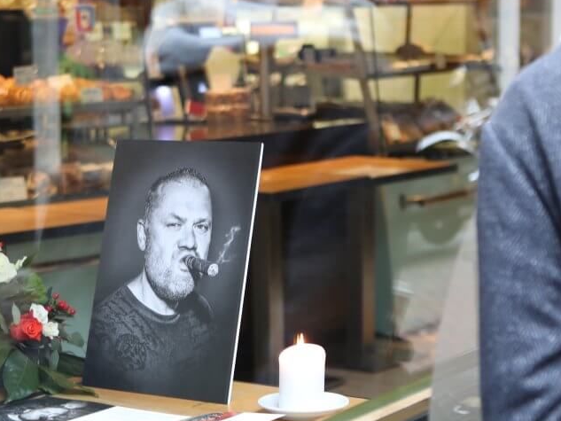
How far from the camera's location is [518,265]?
105 cm

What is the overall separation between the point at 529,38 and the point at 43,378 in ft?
16.4

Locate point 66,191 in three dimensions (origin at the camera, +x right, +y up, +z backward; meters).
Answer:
(-0.70, 0.06, -4.11)

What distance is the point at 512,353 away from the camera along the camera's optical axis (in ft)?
3.46

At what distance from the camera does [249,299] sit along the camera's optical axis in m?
4.01

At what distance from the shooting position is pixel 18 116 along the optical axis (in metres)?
4.38

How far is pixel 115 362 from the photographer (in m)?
1.84

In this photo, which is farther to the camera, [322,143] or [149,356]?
[322,143]

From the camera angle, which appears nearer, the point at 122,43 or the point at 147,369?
the point at 147,369

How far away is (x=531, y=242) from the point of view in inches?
41.4

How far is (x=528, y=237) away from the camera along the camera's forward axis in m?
1.05

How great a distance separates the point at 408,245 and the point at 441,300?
26cm

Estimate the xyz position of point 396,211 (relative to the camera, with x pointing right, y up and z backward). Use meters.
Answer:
(0.44, 0.00, -4.78)

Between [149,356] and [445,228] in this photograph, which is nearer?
[149,356]

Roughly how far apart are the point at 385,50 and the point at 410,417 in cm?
403

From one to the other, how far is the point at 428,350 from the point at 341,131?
1.32 meters

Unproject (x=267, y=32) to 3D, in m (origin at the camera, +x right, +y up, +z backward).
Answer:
(-0.06, 0.78, -5.48)

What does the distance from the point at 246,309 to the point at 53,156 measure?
0.93 meters

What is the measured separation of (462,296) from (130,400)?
21.3 inches

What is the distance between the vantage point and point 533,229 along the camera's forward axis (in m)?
1.05

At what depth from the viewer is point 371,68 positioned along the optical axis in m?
5.32
